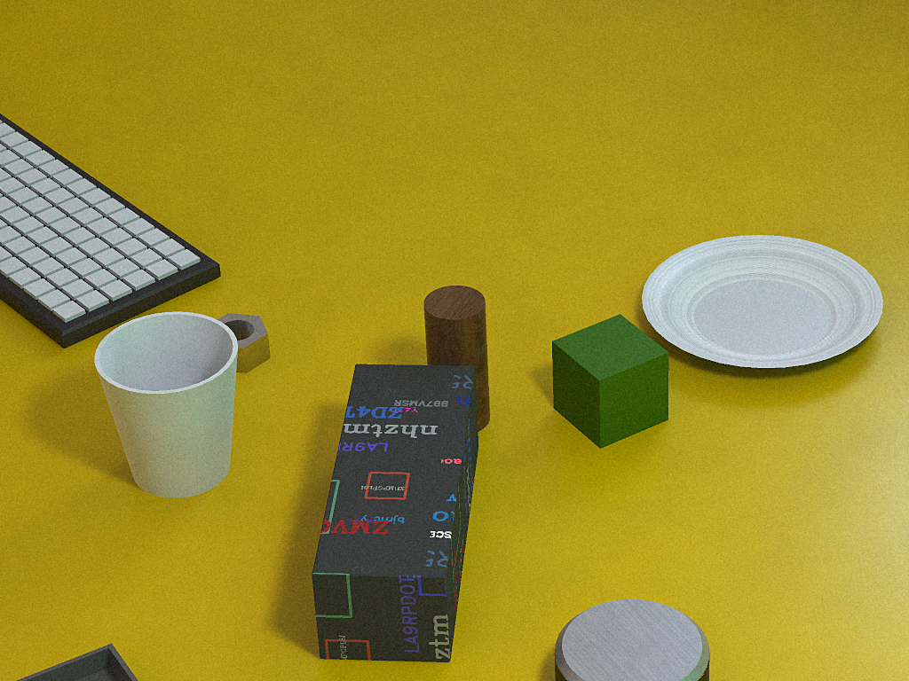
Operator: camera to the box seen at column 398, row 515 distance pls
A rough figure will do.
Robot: 1.4 metres
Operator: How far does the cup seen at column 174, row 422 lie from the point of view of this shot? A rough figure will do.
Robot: 1.5 metres
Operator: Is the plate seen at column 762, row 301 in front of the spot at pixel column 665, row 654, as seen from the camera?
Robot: no
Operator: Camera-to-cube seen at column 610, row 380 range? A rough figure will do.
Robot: 1.6 metres
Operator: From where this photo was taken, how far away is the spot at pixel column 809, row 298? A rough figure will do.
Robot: 1.7 metres
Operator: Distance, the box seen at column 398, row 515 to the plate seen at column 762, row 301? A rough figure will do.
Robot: 0.4 metres
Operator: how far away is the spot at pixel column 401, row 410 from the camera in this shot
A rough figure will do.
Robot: 1.5 metres
